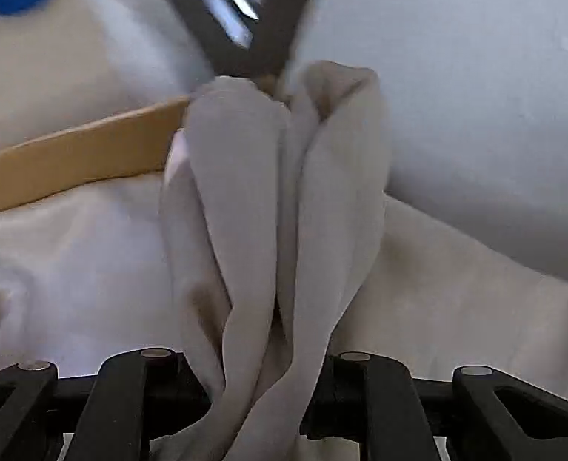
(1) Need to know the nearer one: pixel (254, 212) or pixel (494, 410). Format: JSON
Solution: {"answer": "pixel (494, 410)"}
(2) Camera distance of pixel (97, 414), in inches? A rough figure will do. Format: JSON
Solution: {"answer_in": 3}
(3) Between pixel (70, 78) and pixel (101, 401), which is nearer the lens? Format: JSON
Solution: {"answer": "pixel (101, 401)"}
